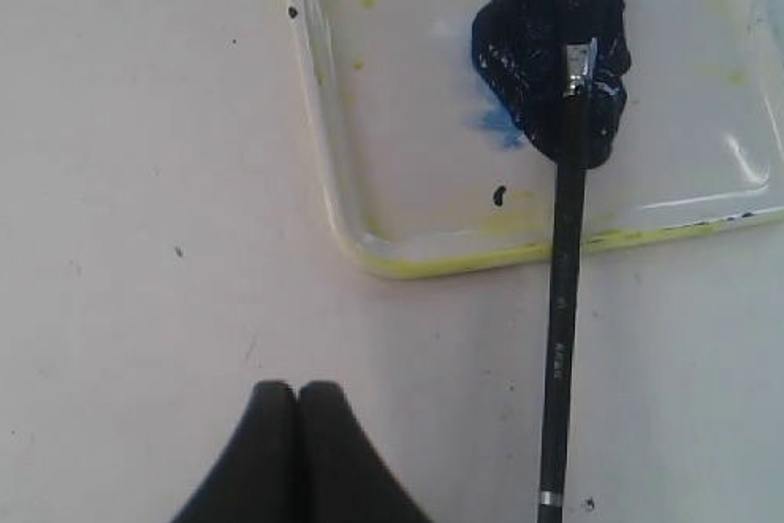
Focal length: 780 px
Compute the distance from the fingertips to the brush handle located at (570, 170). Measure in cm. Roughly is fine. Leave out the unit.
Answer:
28
